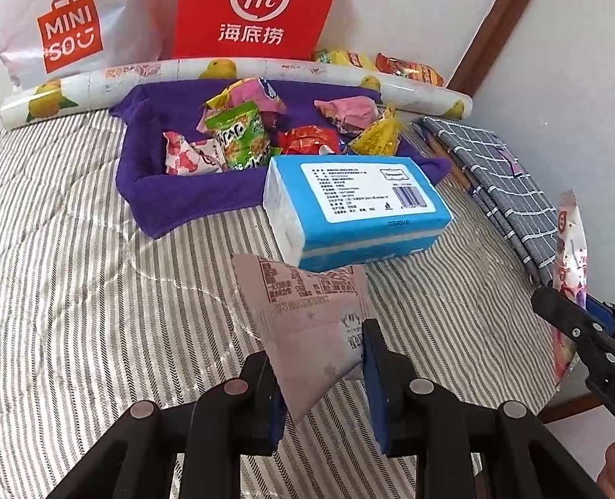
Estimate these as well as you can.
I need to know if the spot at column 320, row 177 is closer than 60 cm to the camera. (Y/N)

Y

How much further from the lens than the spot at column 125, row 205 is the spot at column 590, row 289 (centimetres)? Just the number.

21.2

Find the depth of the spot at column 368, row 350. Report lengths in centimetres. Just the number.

10.1

